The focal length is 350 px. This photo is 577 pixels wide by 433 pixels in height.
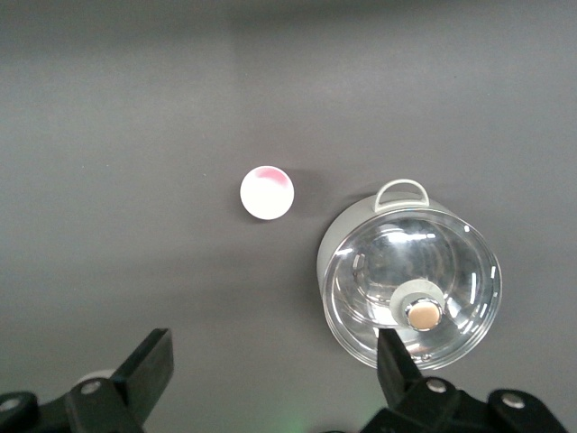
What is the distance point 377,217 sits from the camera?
45.5 centimetres

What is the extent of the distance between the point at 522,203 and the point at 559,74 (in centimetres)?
20.1

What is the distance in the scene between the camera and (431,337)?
49.0 centimetres

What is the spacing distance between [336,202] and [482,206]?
0.24 meters

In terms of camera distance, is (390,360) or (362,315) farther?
(362,315)

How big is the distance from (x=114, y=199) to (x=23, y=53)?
26.0 cm

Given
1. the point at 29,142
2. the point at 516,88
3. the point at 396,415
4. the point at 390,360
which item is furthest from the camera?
the point at 29,142

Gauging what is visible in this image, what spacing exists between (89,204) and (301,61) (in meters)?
0.42

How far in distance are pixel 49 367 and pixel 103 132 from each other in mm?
468

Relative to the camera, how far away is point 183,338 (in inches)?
25.37

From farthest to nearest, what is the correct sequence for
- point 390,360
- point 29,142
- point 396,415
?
point 29,142 > point 390,360 > point 396,415

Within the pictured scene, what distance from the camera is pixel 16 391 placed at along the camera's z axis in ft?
2.22

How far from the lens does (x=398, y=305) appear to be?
0.44 meters

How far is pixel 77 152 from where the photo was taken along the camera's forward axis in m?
0.57

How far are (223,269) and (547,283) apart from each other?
565 mm

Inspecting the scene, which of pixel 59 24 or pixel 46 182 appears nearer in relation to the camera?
pixel 59 24

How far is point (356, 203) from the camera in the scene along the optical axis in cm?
54.7

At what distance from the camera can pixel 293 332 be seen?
25.01 inches

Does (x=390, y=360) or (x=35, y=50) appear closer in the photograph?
(x=390, y=360)

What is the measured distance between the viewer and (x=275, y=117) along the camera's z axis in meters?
0.55

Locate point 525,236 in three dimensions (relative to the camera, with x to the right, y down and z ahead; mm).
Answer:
(395, 32, 583)

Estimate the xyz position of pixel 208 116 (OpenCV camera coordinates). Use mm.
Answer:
(-131, -161, 556)

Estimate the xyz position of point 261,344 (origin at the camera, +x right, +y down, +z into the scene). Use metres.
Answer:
(-0.053, 0.233, 0.642)
